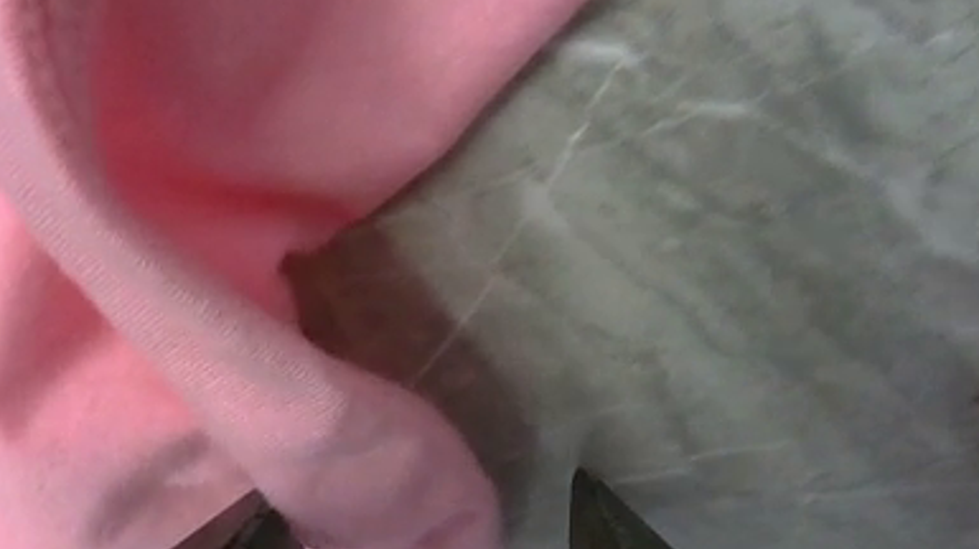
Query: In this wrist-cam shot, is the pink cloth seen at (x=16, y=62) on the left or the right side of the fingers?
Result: Left
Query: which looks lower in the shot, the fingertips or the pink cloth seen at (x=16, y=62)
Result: The fingertips
